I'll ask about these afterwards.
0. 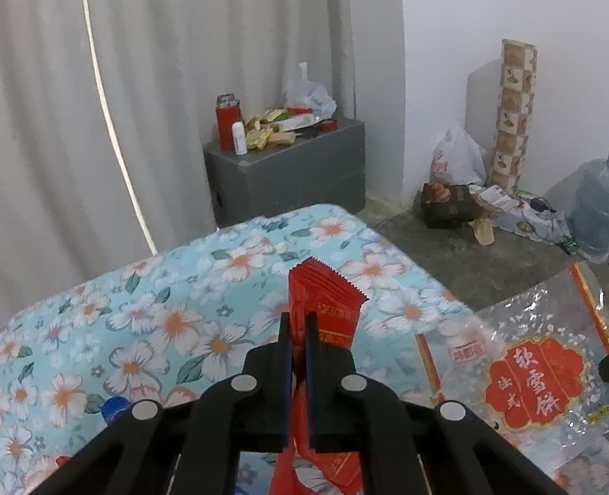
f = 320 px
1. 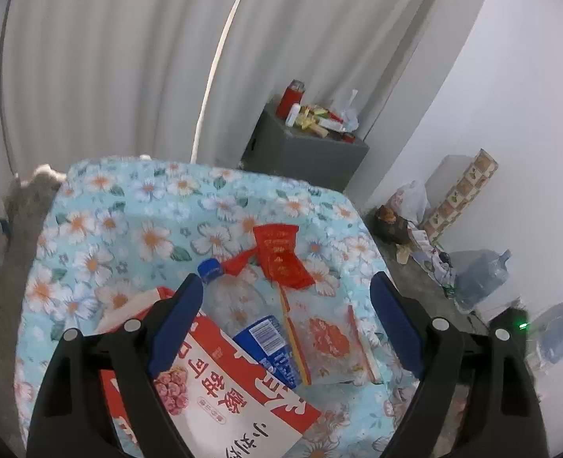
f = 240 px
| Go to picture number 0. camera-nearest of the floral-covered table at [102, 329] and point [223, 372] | point [223, 372] |
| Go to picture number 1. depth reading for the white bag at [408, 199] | 1406 millimetres |
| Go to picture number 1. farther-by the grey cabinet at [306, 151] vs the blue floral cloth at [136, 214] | 705 millimetres |
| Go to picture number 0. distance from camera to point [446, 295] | 323 millimetres |
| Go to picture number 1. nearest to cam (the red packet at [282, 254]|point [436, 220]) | the red packet at [282, 254] |
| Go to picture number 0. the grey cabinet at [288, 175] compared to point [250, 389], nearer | point [250, 389] |
